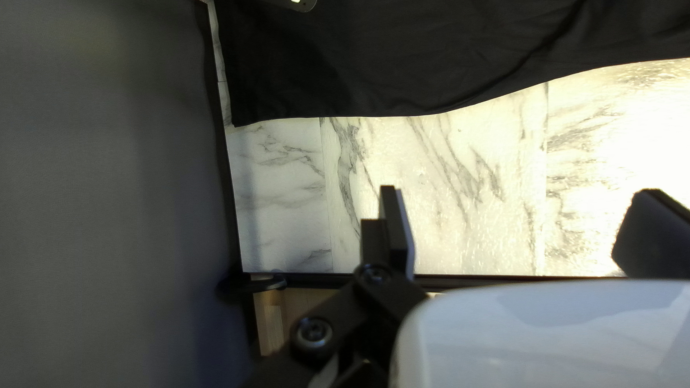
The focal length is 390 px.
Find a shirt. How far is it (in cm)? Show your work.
Position in the image: (402, 57)
Edge pixels: (225, 63), (630, 63)
Apparent size = 630 - 225 = 405 px
Real size: about 53.7 cm
Depth = focal length * real size / apparent size = 390 * 53.7 / 405 = 51.7 cm
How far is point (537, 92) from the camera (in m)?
0.497
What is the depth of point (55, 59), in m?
0.380
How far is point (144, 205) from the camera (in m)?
0.486
